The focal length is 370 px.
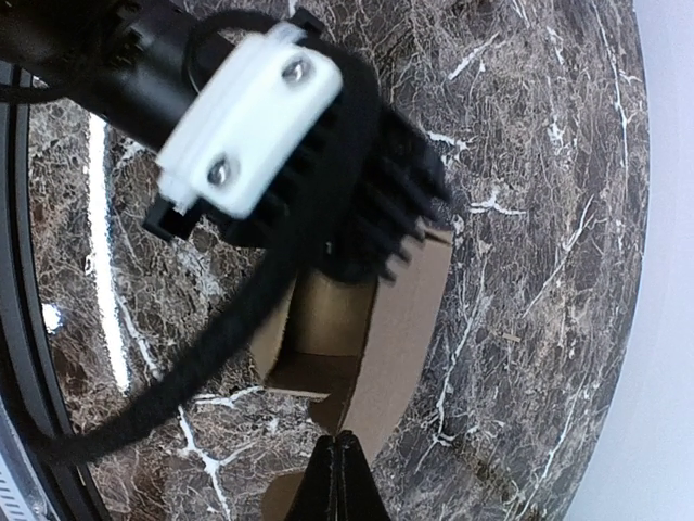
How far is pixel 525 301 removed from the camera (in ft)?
1.13

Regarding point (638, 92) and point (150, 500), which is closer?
point (150, 500)

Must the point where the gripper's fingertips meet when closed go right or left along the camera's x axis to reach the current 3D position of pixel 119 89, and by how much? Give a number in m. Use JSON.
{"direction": "left", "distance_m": 0.077}

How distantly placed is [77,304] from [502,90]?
389 mm

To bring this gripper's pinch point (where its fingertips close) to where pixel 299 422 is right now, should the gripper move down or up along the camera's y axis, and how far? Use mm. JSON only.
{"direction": "down", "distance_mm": 81}

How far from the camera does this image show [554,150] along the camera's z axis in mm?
324

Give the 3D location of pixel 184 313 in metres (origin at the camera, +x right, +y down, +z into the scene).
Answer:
(-0.106, 0.036, 0.243)

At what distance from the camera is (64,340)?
0.709 ft

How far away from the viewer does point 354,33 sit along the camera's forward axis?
24.3 cm

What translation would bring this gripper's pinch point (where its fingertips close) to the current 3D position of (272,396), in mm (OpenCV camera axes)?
(-51, 54, 182)

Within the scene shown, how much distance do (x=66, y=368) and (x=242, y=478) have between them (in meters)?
0.17

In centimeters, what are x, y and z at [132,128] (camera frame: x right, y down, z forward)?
(-7.6, -5.0, 11.8)

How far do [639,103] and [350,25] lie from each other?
17.25 inches

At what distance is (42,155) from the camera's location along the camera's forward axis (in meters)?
0.19

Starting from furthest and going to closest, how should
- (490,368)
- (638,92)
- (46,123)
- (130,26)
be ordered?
(638,92)
(490,368)
(46,123)
(130,26)

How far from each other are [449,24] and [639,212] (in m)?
0.38

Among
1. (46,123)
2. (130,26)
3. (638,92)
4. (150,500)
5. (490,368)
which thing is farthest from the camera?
(638,92)

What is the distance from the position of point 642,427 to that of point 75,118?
0.80 metres

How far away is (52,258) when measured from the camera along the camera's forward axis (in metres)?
0.20

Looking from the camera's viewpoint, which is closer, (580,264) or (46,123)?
(46,123)

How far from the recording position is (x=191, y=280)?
0.790 feet

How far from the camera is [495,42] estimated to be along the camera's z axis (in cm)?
28.1

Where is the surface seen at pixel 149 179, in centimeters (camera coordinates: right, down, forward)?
(-12.4, -5.4, 22.0)

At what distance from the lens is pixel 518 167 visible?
12.26 inches

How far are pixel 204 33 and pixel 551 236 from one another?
1.176 ft

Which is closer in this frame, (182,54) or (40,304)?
(182,54)

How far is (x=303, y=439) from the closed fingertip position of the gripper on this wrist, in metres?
0.22
